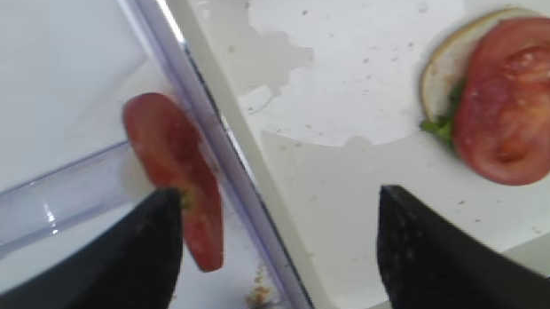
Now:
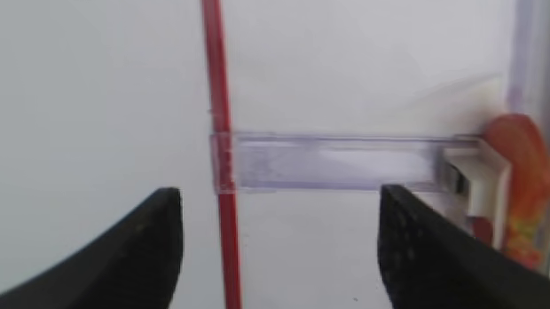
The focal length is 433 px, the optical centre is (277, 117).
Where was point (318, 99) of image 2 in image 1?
out of view
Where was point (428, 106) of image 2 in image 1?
[95, 116]
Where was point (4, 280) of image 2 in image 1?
out of view
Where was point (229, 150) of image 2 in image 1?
out of view
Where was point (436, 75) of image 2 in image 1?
[84, 85]
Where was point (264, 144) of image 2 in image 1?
out of view
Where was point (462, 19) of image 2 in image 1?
[72, 24]
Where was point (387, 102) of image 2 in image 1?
[54, 129]
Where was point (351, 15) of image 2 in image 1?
out of view
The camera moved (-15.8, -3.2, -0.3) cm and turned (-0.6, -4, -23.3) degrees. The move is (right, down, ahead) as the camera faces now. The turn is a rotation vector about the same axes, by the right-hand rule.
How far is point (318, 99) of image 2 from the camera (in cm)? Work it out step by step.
Same point in image 1: out of view, so can't triangulate
Depth by eye ≈ 24.9 cm
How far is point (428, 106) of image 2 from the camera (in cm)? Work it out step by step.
Same point in image 1: (95, 116)
Lens distortion: small
Corrected for the turn = (95, 116) rotated by (0.6, 4, 23.3) degrees = (144, 47)
Disparity in x = 144 - 428 = -284 px
Pixels from centre = 144 - 277 = -133 px
Depth = (focal length × move right - pixels from centre × move ahead) / disparity = (433 × (-15.8) - (-133) × (-0.3)) / (-284) = (-6841.4 - 39.9) / (-284) = -6881.3 / (-284) = 24.2 cm
